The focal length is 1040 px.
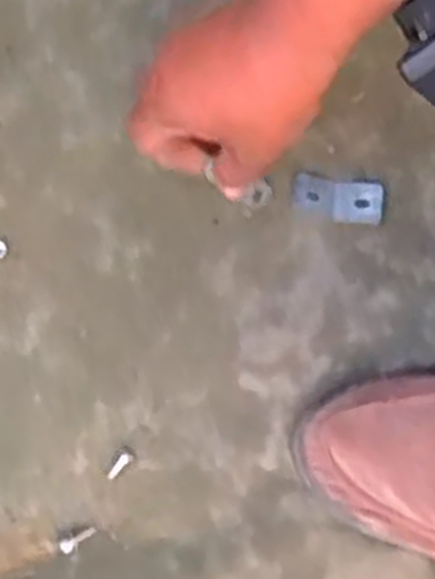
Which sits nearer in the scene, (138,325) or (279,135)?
(279,135)

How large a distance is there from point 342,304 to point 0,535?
0.756 feet

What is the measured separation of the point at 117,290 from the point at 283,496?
5.72 inches

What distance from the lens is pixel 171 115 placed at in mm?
525

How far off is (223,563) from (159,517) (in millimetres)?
41

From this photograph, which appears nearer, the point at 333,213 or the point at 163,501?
the point at 163,501

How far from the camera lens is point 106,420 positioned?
574mm

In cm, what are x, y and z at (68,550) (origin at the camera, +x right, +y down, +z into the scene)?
(-8.0, 13.8, 55.6)

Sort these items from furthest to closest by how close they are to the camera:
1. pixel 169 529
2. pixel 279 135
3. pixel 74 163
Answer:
pixel 74 163
pixel 169 529
pixel 279 135

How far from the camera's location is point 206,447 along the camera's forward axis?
575mm

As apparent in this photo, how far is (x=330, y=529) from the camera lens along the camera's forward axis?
0.566 metres

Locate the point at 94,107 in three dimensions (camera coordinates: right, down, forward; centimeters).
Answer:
(-7.4, -10.9, 61.7)

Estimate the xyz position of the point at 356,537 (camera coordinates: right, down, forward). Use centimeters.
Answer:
(7.2, 13.0, 56.8)

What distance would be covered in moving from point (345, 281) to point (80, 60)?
21.1cm

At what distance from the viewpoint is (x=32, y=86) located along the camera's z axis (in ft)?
2.062

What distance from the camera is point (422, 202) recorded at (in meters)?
0.622

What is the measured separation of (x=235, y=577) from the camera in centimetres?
54.6

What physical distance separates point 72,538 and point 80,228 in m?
0.174

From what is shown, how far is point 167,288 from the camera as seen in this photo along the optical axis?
60.2cm

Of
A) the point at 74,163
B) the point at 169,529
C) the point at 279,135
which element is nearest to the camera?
the point at 279,135

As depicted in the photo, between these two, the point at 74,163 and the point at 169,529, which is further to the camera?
the point at 74,163

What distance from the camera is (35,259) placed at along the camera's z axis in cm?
59.7

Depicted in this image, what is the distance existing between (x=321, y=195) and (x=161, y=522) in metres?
0.211
